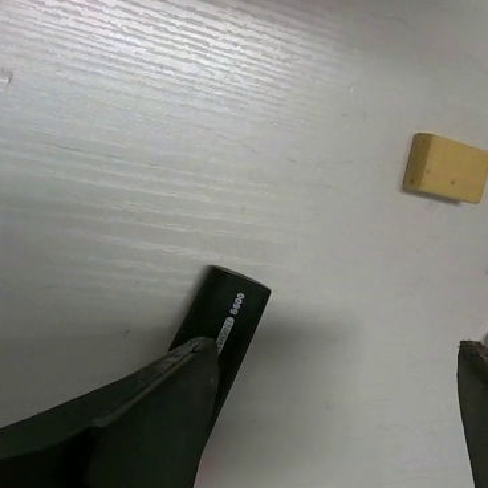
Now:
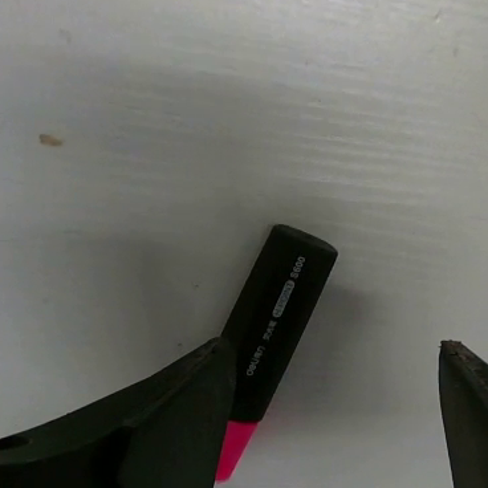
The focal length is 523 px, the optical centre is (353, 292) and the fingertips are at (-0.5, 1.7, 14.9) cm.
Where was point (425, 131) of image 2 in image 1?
[340, 182]
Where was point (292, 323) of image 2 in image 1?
[230, 360]
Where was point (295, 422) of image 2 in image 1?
[220, 474]
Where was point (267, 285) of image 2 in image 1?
[208, 323]
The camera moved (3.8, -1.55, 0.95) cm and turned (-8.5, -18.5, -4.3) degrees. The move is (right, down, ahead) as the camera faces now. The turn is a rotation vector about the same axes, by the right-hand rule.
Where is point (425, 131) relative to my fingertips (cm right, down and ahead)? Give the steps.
In image 1: (340, 182)
Lens distortion: small
With the camera's turn undone = (340, 182) rotated by (8.5, 18.5, 4.3) degrees = (530, 95)
Shift in x = 530 - 425 = 105 px
Pixels from centre = 530 - 353 = 177 px
Depth = (focal length * move right - pixels from centre * move ahead) / shift = (523 * 3.8 - 177 * 0.95) / 105 = (1987.4 - 168.15) / 105 = 1819.25 / 105 = 17.3 cm
Right of the camera = (x - centre x) * depth / focal length = (425 - 353) * 17.3 / 523 = 2.4 cm
Down from the camera = (y - centre y) * depth / focal length = (131 - 292) * 17.3 / 523 = -5.3 cm
Offset = (right, down, depth) - fingertips = (2.4, -5.3, 17.3) - (-0.5, 1.7, 14.9) = (2.9, -7.0, 2.4) cm
Is that point where the fingertips would close? no
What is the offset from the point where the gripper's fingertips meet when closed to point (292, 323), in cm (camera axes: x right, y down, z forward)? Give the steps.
In image 1: (230, 360)
Lens distortion: small
With the camera's turn undone = (230, 360) rotated by (8.5, 18.5, 4.3) degrees = (400, 278)
Shift in x = 400 - 292 = 108 px
Pixels from centre = 400 - 353 = 47 px
Depth = (focal length * move right - pixels from centre * move ahead) / shift = (523 * 3.8 - 47 * 0.95) / 108 = (1987.4 - 44.65) / 108 = 1942.75 / 108 = 18.0 cm
Right of the camera = (x - centre x) * depth / focal length = (292 - 353) * 18.0 / 523 = -2.1 cm
Down from the camera = (y - centre y) * depth / focal length = (323 - 292) * 18.0 / 523 = 1.1 cm
Offset = (right, down, depth) - fingertips = (-2.1, 1.1, 18.0) - (-0.5, 1.7, 14.9) = (-1.6, -0.6, 3.1) cm
Is that point where the fingertips would close? no
